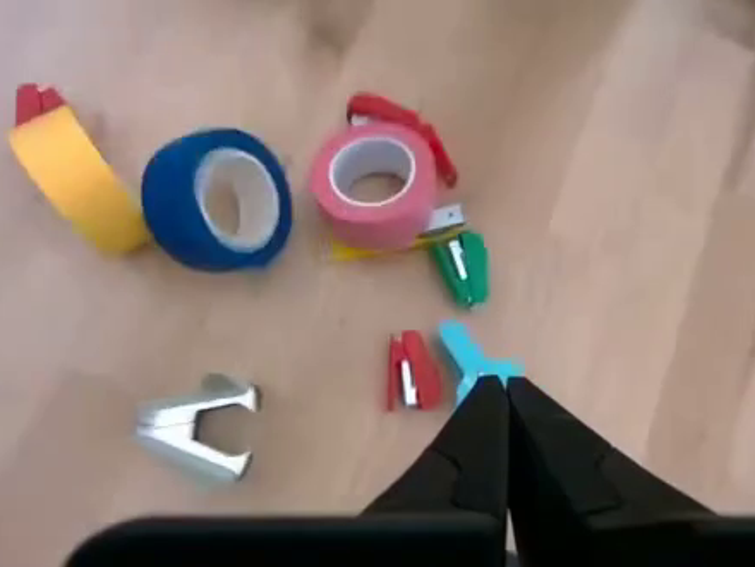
Input: Determine the physical width of the blue tape at x=210, y=249. In cm, please. A rough figure will do.
Output: I'd put it at 6 cm.
Input: How wide should I open the fingers to get around the pink tape at x=378, y=146? In cm, please. A rough figure will do.
Output: Close to 6 cm.
Input: the depth at the pink tape at x=378, y=146? In cm, please. A rough figure will do.
Output: The pink tape at x=378, y=146 sits about 28 cm away.
Input: What is the distance between the camera and the blue tape at x=210, y=249? In cm, please. A rough figure will do.
Output: The blue tape at x=210, y=249 sits about 24 cm away.
Input: Width of the yellow tape at x=81, y=186 greater than 1.3 cm?
Output: yes
